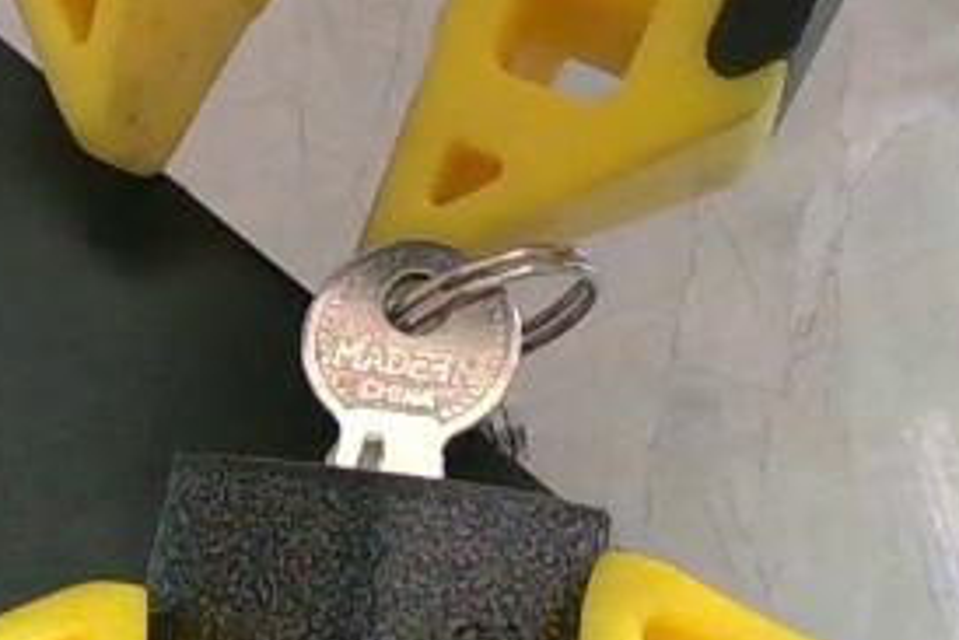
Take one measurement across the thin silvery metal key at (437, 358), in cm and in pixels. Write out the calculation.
Actual size ≈ 1.6 cm
Edge pixels: (302, 358), (519, 358)
Size in the image = 519 - 302 = 217 px
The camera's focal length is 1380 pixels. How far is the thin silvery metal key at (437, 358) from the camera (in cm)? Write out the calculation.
Distance = focal length × actual size / size in the image = 1380 × 1.6 / 217 = 10.2 cm
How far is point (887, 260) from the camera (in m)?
0.328
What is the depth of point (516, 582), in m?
0.087
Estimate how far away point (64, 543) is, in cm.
10.9
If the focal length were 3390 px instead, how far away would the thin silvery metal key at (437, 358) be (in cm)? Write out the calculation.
Distance = focal length × actual size / size in the image = 3390 × 1.6 / 217 = 25.0 cm
